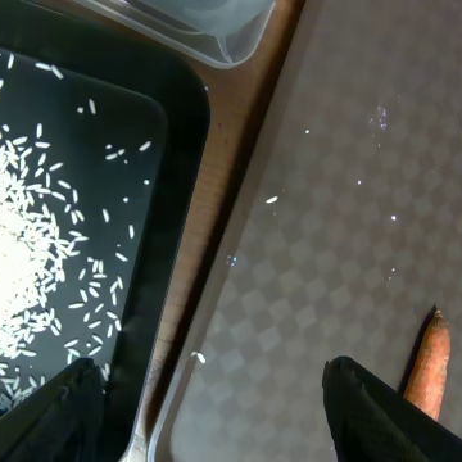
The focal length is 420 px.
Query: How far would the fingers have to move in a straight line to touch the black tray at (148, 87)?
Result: 0.147 m
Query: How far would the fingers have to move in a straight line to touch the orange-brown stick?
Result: 0.214 m
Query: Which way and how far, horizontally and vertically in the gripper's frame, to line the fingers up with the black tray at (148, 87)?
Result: left: 0.029 m, up: 0.046 m
